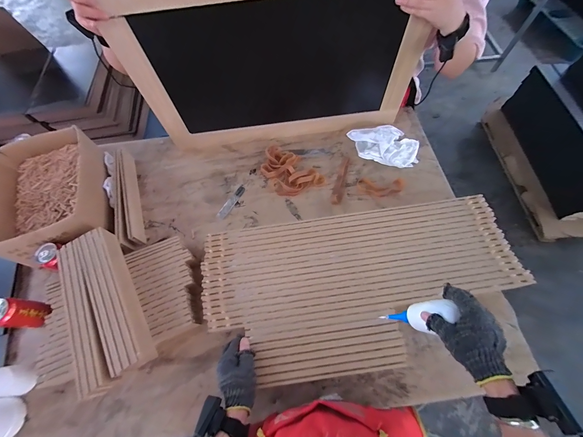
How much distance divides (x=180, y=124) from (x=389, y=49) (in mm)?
739

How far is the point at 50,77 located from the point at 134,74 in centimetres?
175.6

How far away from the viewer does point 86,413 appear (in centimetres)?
58.0

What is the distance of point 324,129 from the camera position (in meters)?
0.909

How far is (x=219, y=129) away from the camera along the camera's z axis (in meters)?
0.863

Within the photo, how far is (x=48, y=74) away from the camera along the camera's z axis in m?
1.719

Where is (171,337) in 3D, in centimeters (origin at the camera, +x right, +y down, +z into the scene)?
(-30.8, 30.5, 64.6)

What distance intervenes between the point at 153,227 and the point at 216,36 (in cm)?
56.5

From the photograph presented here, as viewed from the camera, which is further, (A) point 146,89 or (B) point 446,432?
(B) point 446,432

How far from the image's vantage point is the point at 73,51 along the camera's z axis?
190.7cm

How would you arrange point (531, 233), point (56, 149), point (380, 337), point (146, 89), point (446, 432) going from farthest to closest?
point (531, 233) > point (446, 432) > point (56, 149) > point (146, 89) > point (380, 337)

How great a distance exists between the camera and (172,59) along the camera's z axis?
655 mm

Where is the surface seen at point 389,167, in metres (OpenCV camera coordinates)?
(0.324, -0.167, 0.839)

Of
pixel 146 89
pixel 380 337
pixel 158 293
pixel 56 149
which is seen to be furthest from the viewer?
pixel 56 149

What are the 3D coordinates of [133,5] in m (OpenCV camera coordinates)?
(-0.328, -0.443, 0.524)

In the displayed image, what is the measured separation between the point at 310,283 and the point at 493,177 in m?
1.972

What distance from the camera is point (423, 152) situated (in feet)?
2.778

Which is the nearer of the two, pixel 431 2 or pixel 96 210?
pixel 431 2

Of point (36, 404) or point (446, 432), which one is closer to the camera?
point (36, 404)

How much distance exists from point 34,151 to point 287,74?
0.836 metres

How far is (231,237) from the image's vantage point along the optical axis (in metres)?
0.685

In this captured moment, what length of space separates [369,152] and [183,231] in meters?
0.633

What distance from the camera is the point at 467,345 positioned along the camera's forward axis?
1.294ft
